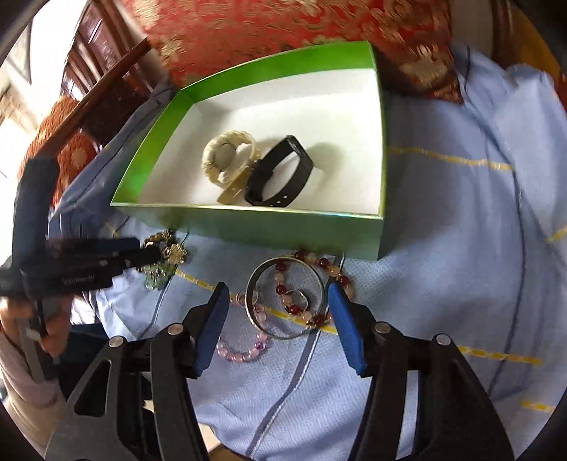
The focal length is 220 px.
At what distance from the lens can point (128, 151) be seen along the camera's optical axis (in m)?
0.280

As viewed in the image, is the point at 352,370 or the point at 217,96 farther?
the point at 217,96

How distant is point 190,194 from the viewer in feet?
0.816

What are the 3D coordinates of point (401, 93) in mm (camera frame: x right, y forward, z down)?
(140, 186, -160)

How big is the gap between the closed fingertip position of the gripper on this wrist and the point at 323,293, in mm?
38

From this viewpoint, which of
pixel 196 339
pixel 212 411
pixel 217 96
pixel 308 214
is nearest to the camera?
pixel 196 339

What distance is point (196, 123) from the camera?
0.986 ft

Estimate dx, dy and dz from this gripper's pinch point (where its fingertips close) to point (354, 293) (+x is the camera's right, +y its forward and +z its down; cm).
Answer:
(5.1, 1.4, 0.7)

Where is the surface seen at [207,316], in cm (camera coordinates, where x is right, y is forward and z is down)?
(-3.1, 8.5, 3.7)

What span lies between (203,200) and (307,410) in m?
0.227

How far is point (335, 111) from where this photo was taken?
0.212 m

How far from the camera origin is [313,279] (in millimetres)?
159

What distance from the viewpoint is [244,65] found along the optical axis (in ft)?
0.684

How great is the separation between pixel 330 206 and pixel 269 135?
0.401 ft

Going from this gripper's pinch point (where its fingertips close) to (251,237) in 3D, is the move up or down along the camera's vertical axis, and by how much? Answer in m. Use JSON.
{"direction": "up", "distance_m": 0.032}

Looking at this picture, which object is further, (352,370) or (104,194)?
(104,194)

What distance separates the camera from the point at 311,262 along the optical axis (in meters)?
0.164

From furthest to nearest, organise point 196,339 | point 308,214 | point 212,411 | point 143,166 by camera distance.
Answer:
1. point 143,166
2. point 212,411
3. point 308,214
4. point 196,339

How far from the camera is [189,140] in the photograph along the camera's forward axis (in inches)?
11.60

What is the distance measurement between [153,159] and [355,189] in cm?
25.2

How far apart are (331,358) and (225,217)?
120 millimetres

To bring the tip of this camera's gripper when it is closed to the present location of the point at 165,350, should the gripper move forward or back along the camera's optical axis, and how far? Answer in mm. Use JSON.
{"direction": "back", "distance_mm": 69}

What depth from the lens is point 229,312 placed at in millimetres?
173

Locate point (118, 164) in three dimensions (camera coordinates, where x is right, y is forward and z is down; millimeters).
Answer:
(-267, 273, -109)

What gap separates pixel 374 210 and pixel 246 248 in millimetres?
112

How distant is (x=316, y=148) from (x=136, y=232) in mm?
268
